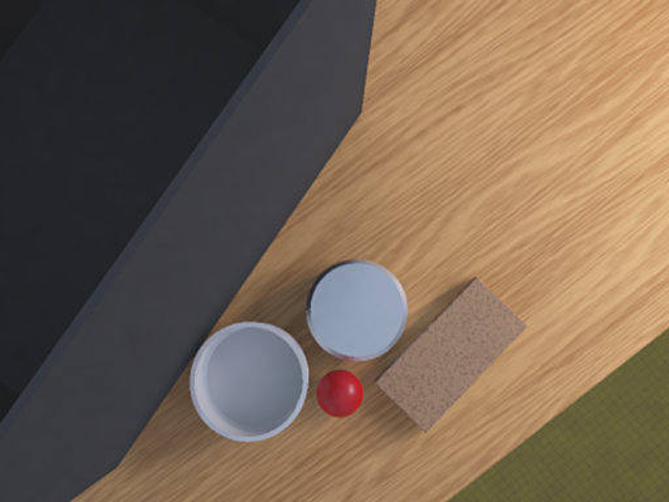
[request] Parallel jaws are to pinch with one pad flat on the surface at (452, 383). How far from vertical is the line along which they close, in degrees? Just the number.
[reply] 0
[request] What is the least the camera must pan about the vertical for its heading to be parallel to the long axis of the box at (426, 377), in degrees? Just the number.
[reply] 45
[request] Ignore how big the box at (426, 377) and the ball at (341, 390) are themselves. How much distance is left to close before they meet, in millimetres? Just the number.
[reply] 11
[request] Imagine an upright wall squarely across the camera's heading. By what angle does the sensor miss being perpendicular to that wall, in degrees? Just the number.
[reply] 5
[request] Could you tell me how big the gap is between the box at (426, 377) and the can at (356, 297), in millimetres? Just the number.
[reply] 12
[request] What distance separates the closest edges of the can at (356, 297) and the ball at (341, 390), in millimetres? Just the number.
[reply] 9
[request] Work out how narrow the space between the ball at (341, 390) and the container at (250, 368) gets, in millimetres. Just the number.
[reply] 8
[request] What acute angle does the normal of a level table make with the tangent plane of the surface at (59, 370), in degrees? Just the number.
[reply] 1
